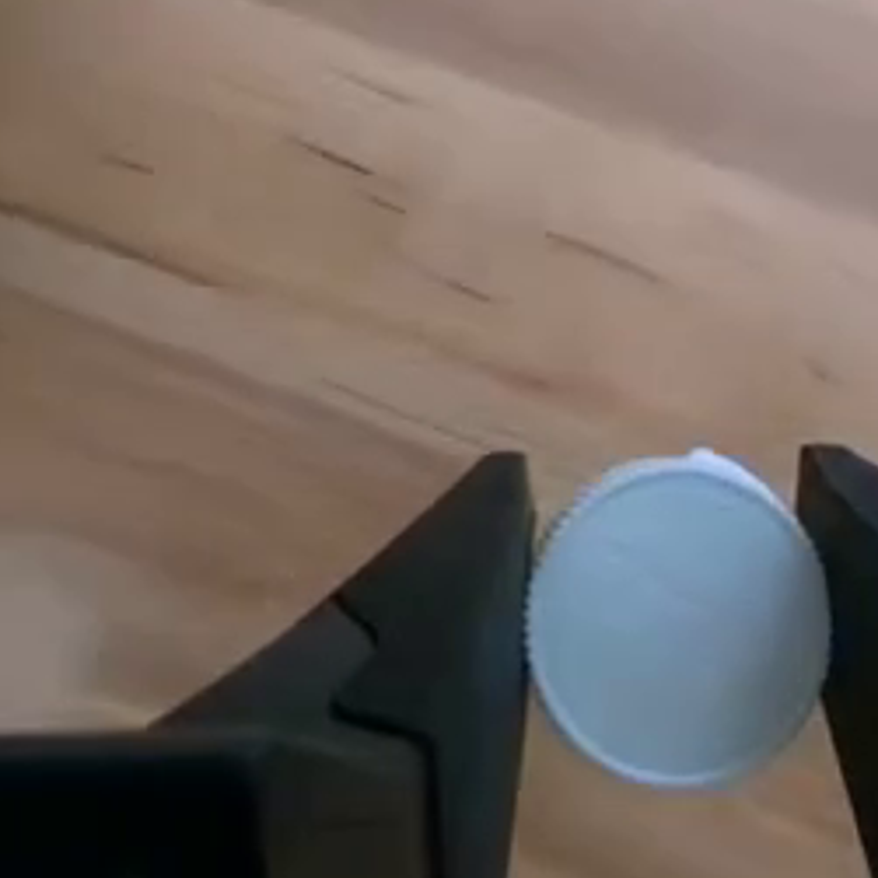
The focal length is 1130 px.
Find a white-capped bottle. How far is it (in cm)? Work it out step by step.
Pixel: (676, 624)
Edges: (678, 456), (678, 788)
Apparent size = 788 − 456 = 332 px
Actual size ≈ 2.5 cm
Distance = focal length × actual size ÷ apparent size = 1130 × 2.5 ÷ 332 = 8.5 cm
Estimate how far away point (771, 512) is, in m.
0.089
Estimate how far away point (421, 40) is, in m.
0.178
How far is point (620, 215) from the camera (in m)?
0.175
